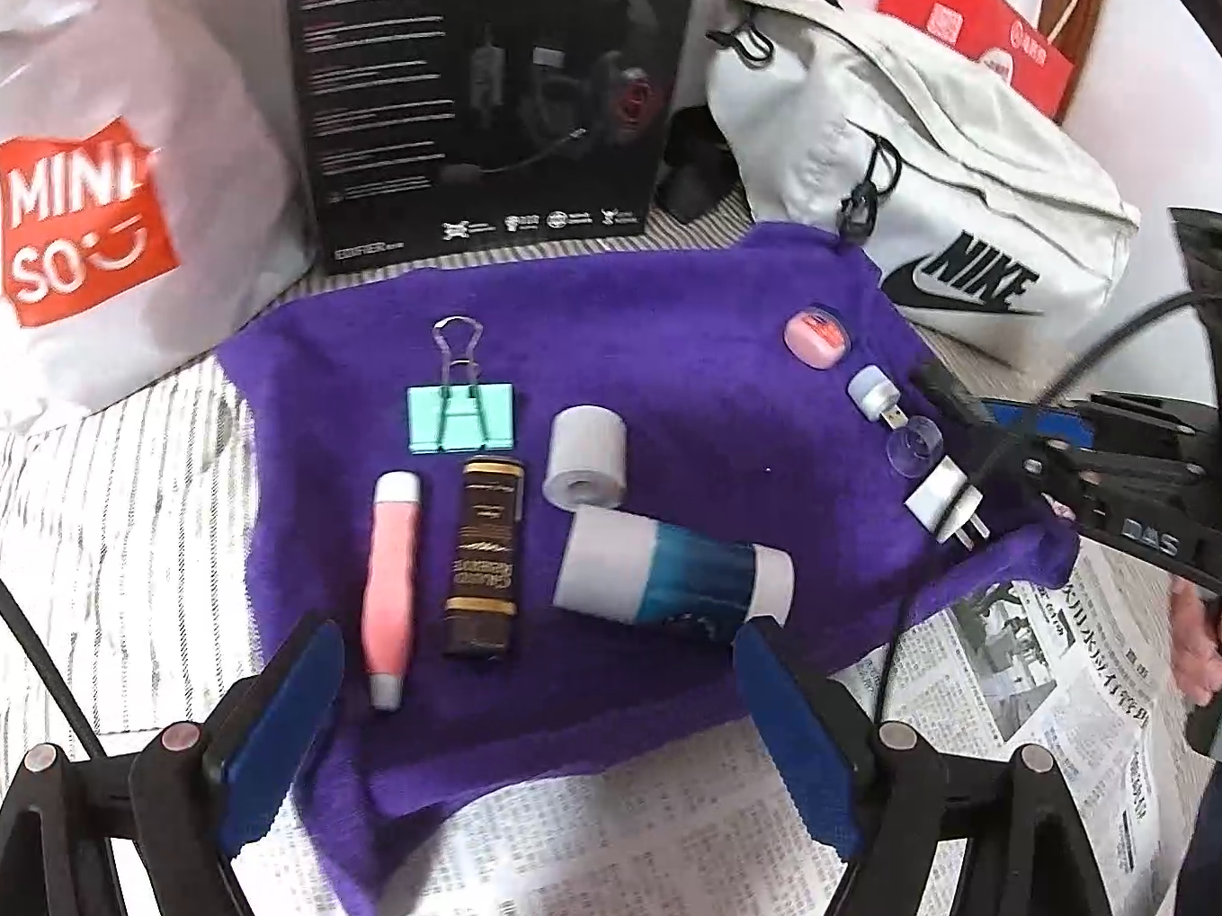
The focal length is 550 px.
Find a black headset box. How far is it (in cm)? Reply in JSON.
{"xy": [485, 28], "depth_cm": 20.2}
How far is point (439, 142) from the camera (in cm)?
25.1
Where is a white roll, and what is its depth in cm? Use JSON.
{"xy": [590, 438], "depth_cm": 20.1}
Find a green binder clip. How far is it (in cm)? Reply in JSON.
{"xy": [450, 418], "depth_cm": 22.2}
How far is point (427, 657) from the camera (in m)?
0.178
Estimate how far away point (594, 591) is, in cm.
16.8
